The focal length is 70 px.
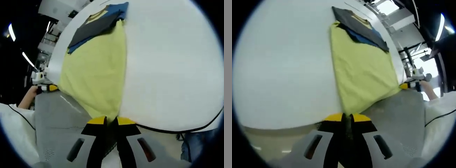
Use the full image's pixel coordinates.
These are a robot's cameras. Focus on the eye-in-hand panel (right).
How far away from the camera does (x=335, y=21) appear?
162 millimetres

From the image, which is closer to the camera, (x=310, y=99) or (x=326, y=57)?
(x=310, y=99)

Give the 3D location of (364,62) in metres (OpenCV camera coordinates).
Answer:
(0.043, -0.049, 0.182)

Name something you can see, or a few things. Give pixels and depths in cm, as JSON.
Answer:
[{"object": "yellow T-shirt", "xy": [361, 70], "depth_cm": 16.8}, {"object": "white table", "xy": [284, 63], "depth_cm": 7.8}]

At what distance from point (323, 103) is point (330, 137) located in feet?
0.188

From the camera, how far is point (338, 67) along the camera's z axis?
0.436ft

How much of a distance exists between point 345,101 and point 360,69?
0.082m

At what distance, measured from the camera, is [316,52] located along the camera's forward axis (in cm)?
11.4

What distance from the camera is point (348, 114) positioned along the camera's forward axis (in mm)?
122

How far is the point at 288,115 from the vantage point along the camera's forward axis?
68 mm

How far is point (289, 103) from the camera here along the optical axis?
2.91 inches

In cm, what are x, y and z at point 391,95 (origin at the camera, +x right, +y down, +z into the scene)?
(18.8, 5.4, 27.5)

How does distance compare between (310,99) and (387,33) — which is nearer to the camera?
(310,99)

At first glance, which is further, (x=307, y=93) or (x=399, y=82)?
(x=399, y=82)

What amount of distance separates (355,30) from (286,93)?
244mm

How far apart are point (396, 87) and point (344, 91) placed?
1.065 feet

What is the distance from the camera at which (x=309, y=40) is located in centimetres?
10.9

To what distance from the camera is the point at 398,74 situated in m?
0.400
